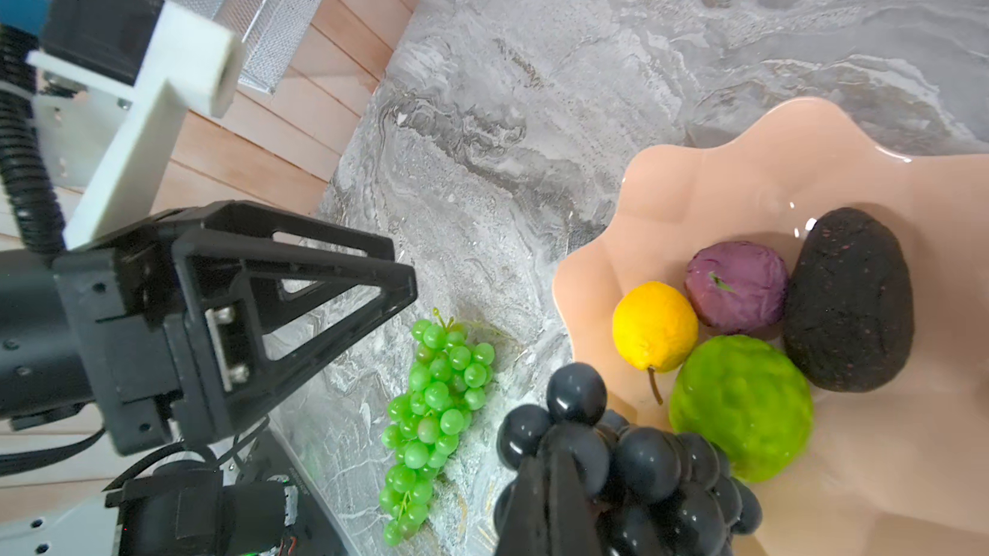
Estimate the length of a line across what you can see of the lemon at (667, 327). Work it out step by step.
Real size ≈ 4.9 cm
Edge pixels: (627, 362), (692, 308)
Apparent size = √((692 - 627)² + (362 - 308)²) = 85 px
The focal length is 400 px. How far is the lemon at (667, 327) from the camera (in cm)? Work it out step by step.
Distance from the camera = focal length × real size / apparent size = 400 × 4.9 / 85 = 23.1 cm
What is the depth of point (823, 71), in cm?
29.5
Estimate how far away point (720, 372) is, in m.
0.207
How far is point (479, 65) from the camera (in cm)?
50.6
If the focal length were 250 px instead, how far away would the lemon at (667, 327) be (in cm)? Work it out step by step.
Distance from the camera = focal length × real size / apparent size = 250 × 4.9 / 85 = 14.4 cm
